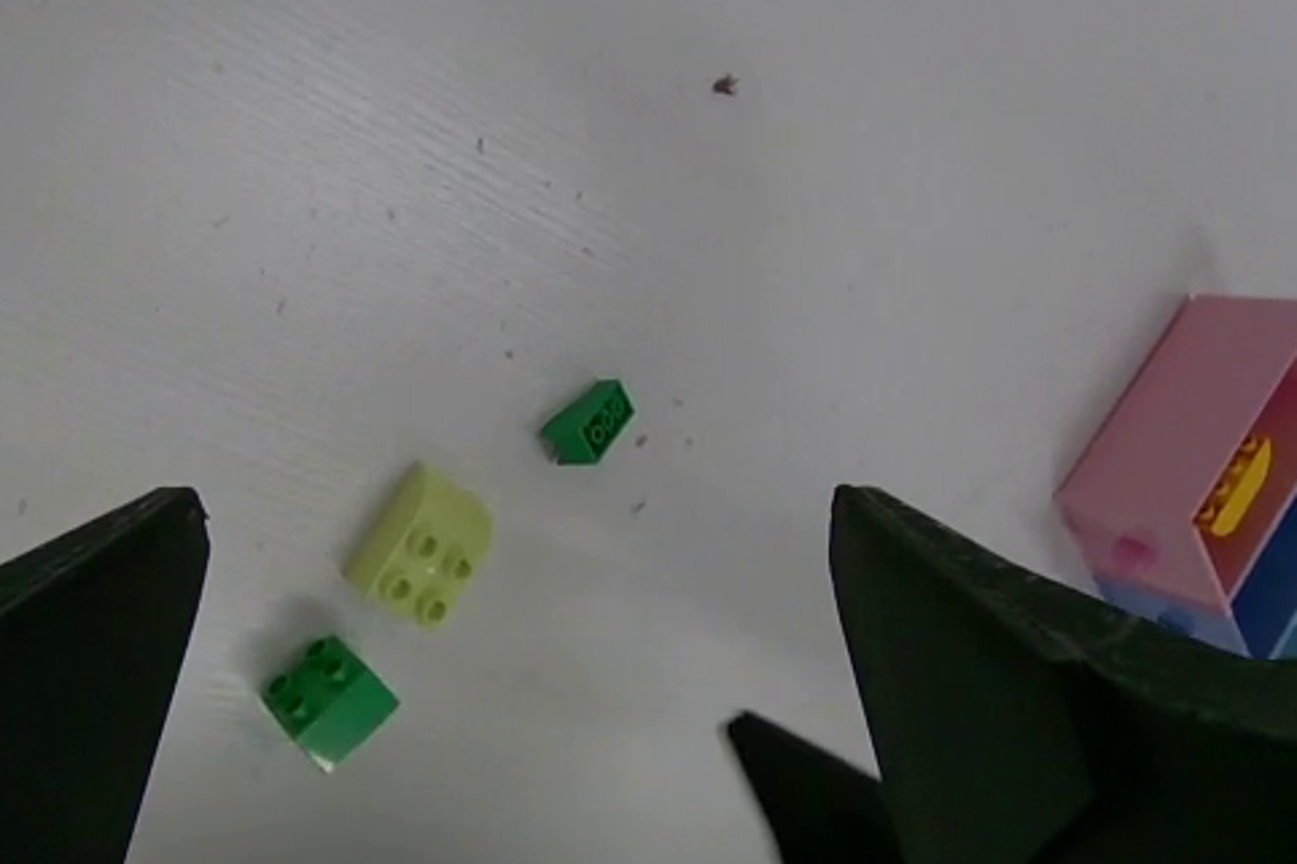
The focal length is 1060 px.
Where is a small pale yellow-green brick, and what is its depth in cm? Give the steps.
Location: (415, 561)
Edge pixels: (387, 603), (465, 490)
Apparent span = √((465 - 387)² + (603 - 490)²) = 137 px
Physical span ≈ 4.6 cm
Distance = focal length × physical span / apparent span = 1060 × 4.6 / 137 = 35.6 cm
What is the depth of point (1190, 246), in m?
0.613
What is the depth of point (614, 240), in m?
0.393
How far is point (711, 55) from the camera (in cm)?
40.4
